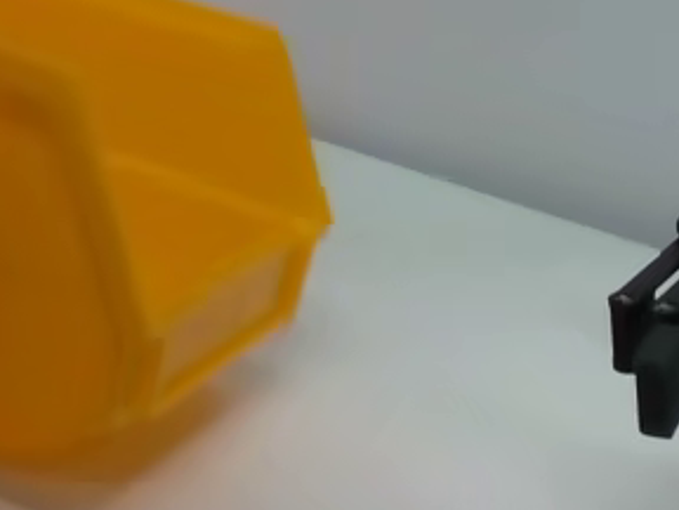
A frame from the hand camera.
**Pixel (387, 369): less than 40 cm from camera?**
No

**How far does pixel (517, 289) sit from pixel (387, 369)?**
150 mm

